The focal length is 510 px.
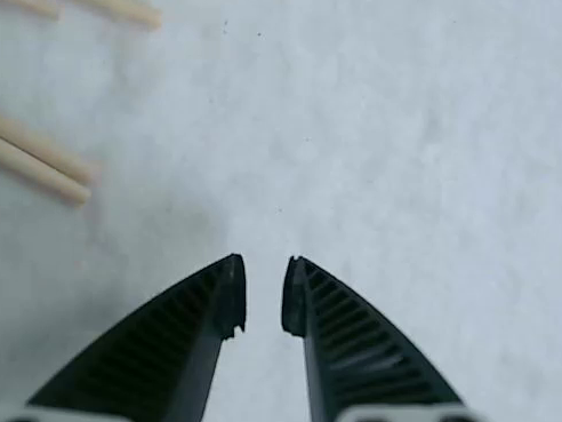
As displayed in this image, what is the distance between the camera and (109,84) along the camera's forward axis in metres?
0.144

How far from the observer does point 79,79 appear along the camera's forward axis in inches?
5.46

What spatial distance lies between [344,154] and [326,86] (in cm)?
2.3

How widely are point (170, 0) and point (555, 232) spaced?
0.155m

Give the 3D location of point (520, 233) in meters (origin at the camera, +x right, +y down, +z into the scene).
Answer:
(0.084, 0.008, 0.184)

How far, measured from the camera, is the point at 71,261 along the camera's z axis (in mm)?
135

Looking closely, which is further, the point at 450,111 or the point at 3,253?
the point at 450,111

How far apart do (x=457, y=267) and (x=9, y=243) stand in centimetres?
13.4

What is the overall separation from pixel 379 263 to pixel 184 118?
0.075 metres

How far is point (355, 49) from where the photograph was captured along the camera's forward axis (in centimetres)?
17.2

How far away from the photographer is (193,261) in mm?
145

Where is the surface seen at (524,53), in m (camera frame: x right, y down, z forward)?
(0.094, -0.061, 0.199)

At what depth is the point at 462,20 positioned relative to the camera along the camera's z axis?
7.49 inches

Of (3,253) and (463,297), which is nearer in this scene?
(3,253)

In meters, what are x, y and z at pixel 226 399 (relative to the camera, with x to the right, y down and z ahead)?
(-0.015, 0.050, 0.140)

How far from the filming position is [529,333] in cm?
17.9

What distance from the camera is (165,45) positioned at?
0.488ft

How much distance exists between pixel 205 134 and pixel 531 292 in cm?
12.4

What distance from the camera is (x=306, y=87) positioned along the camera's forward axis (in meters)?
0.163
